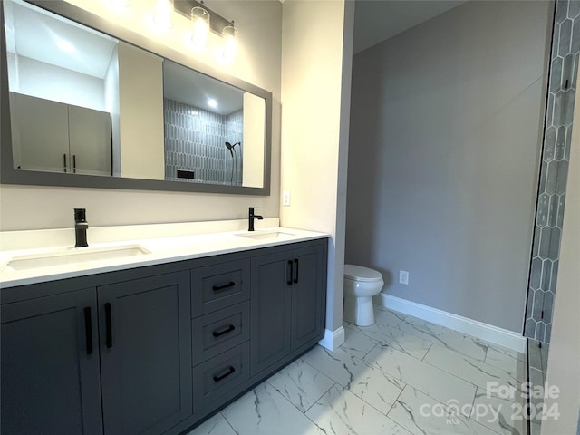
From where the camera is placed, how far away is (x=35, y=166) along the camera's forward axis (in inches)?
41.7

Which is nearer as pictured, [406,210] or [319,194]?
[319,194]

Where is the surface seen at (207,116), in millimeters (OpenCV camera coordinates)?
(-536, -660, 1608)

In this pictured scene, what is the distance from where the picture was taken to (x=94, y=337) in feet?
2.58

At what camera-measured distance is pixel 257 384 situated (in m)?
1.38

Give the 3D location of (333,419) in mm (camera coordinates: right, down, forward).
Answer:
(206, 966, 1180)

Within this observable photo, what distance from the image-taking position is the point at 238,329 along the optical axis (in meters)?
1.21

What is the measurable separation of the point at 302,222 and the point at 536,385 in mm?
1623

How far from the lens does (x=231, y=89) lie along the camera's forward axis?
1.70 metres

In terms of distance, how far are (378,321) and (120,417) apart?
1900 mm

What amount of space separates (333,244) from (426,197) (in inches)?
40.9

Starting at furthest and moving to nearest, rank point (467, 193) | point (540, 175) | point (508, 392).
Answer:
point (467, 193) > point (540, 175) > point (508, 392)

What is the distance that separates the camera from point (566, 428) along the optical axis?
69cm

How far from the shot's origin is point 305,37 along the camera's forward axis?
1791 millimetres

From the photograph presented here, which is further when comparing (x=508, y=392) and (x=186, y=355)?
(x=508, y=392)

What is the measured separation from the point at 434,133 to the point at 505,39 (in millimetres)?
709

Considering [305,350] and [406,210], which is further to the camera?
[406,210]

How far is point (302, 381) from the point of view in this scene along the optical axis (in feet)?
4.68

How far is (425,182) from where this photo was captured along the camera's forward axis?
84.0 inches

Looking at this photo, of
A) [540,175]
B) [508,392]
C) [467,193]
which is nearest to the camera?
[508,392]

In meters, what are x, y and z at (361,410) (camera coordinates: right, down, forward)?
(0.36, 0.96, 1.23)

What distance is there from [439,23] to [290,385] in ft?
9.45

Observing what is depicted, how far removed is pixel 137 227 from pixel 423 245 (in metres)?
2.17
